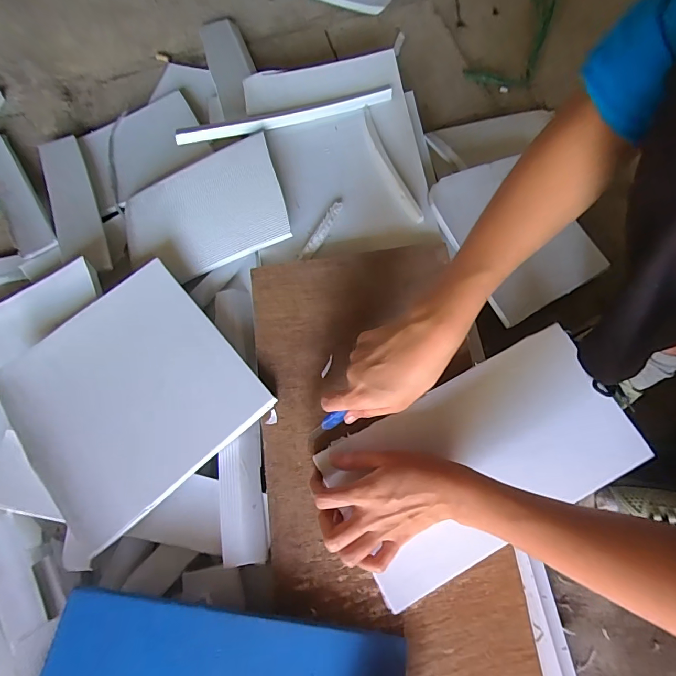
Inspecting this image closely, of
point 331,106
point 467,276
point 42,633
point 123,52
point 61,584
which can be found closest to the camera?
point 467,276

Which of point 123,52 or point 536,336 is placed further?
point 123,52

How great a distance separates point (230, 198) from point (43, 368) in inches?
11.07

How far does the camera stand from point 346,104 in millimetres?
532

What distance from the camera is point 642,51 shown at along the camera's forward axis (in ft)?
0.752

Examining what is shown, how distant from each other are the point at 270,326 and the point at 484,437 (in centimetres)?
24.8

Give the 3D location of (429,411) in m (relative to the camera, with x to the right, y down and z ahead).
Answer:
(0.092, 0.073, 0.400)

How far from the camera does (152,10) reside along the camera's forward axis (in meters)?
0.736

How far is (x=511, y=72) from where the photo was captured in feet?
2.145

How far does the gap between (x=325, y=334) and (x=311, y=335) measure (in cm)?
1.5

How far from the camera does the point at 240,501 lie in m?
0.385

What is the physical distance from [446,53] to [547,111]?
19.6cm

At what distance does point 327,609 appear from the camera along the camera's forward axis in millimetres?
363

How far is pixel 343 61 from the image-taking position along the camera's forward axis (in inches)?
21.71

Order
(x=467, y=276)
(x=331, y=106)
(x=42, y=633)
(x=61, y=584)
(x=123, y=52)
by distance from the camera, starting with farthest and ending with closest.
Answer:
1. (x=123, y=52)
2. (x=331, y=106)
3. (x=61, y=584)
4. (x=42, y=633)
5. (x=467, y=276)

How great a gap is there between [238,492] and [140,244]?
333 millimetres

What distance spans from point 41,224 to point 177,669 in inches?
21.55

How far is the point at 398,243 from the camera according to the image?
467mm

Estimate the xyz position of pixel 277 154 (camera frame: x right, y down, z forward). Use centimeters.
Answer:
(-7.9, -23.9, 52.2)

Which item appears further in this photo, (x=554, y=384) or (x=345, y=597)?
(x=554, y=384)

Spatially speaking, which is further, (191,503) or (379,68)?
(379,68)

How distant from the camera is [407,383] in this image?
32.1cm

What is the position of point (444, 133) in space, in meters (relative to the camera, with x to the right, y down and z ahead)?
(0.157, -0.302, 0.593)
